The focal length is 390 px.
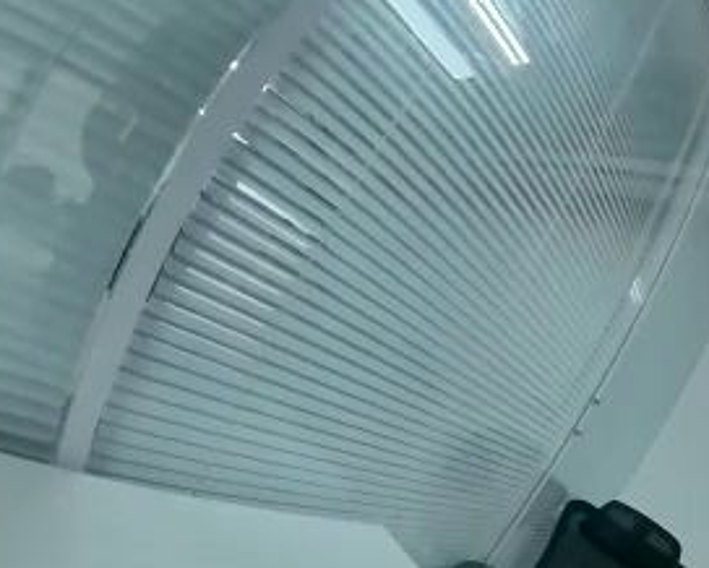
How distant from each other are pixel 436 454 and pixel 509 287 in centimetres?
32.7

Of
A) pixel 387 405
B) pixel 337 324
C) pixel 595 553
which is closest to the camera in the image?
pixel 337 324

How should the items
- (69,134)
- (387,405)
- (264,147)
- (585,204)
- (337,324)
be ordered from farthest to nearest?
(585,204) → (387,405) → (337,324) → (264,147) → (69,134)

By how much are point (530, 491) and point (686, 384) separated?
3.955ft

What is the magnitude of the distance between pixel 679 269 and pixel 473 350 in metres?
0.891

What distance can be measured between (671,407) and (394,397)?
162.9cm

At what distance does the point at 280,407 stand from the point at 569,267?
604 millimetres

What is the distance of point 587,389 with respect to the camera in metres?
0.894

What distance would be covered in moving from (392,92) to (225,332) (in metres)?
0.341

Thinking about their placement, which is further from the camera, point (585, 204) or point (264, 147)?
point (585, 204)

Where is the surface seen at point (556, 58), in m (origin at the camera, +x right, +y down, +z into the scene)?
(0.312, -0.385, 0.594)

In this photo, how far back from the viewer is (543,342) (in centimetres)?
74.2

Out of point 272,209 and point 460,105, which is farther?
point 460,105

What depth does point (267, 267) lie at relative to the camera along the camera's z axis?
448 mm

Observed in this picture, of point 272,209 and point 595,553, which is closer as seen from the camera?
point 272,209

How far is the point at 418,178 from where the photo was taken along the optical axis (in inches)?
20.50

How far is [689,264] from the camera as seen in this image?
1.055 m

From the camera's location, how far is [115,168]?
35.2cm

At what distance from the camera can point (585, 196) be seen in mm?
704

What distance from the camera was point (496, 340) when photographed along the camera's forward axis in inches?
26.19

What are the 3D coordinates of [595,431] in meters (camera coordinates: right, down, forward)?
(0.718, 0.401, 0.979)

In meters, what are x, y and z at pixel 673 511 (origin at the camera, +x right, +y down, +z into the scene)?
(1.432, 0.915, 1.212)

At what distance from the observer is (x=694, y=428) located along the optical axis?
133.1 cm
